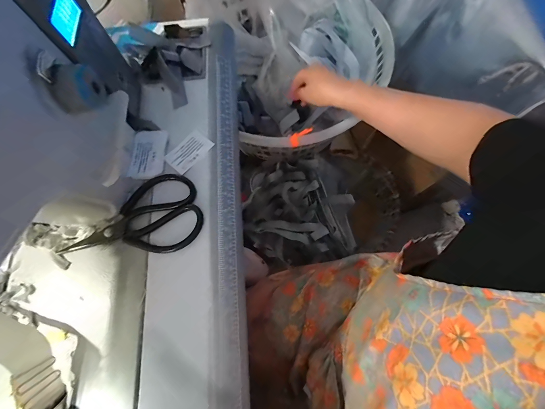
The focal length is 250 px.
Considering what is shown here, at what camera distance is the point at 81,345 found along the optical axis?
29.0 centimetres

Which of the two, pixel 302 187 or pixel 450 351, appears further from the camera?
pixel 302 187

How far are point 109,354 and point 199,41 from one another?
474 millimetres

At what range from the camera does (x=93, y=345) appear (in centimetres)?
29.2

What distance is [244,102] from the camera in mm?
519

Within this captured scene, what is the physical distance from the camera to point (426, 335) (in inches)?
7.77

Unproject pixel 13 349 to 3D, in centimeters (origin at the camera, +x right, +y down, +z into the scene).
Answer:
(-26.9, 15.1, 25.5)

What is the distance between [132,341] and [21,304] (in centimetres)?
15.1

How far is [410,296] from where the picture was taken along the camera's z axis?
0.223 metres

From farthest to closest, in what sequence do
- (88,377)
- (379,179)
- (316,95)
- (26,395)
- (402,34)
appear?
(379,179)
(402,34)
(316,95)
(88,377)
(26,395)

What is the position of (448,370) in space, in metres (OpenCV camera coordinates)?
(0.126, 0.119, 0.176)

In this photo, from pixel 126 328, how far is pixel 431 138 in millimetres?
467

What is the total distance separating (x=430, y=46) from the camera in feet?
1.883

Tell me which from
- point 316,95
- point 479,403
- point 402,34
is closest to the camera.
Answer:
point 479,403

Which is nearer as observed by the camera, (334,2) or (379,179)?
(334,2)

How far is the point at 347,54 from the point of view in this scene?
50.7cm

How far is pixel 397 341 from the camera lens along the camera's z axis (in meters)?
0.218

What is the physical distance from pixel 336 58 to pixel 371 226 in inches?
26.33

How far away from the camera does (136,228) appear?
1.050 ft

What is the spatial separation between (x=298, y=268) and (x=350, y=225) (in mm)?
547

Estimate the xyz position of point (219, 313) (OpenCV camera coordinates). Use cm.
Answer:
(-6.5, 13.3, 30.0)

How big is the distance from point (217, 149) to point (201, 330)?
0.911 feet

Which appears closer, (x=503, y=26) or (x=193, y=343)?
(x=193, y=343)
